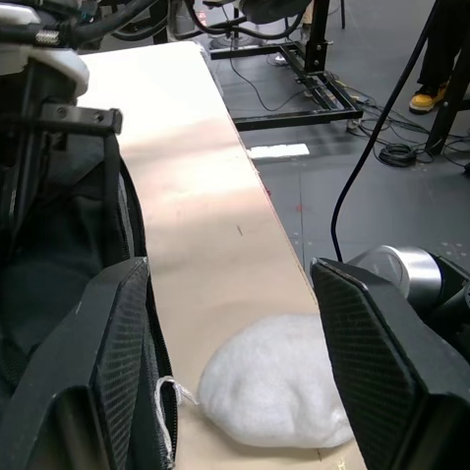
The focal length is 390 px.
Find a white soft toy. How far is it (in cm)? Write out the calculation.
Pixel: (266, 388)
Endpoints: (250, 327), (284, 447)
Span in the image = √((284 − 250)² + (447 − 327)²) = 125 px
True span ≈ 5.4 cm
Depth = focal length × true span ÷ span in the image = 390 × 5.4 ÷ 125 = 16.8 cm
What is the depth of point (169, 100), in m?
0.45
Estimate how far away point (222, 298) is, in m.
0.23
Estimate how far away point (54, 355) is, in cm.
6.1
